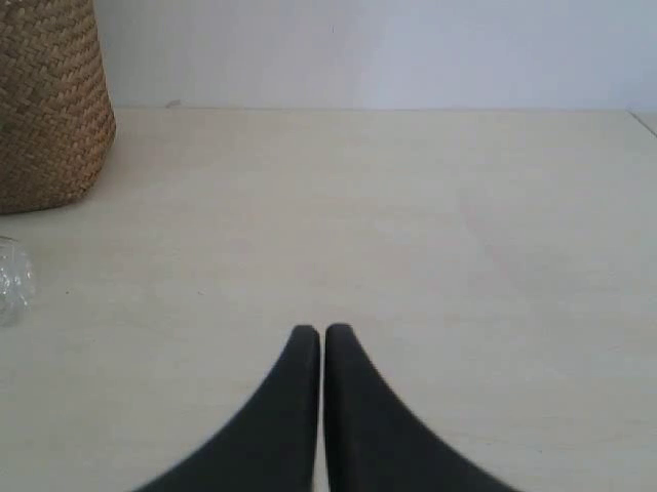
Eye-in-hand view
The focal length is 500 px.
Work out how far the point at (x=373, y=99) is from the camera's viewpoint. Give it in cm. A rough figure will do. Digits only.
68
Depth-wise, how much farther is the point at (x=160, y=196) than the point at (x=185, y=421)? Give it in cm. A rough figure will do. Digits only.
21
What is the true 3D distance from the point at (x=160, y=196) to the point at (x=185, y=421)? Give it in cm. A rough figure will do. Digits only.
26
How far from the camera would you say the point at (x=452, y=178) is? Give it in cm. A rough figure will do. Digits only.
53
